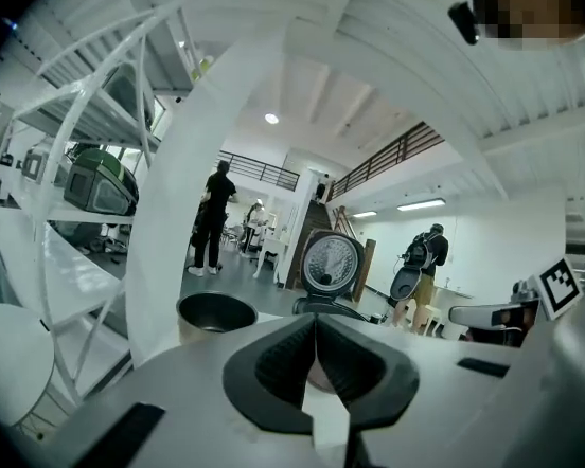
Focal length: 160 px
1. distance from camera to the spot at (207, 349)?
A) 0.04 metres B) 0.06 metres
B) 0.06 metres
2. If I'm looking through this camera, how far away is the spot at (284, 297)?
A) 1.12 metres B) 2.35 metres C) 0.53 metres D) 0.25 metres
B) 2.35 metres
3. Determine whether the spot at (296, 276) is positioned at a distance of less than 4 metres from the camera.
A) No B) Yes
B) Yes
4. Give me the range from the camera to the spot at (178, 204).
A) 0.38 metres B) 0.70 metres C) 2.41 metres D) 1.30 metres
B) 0.70 metres
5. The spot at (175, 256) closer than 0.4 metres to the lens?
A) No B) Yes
A) No
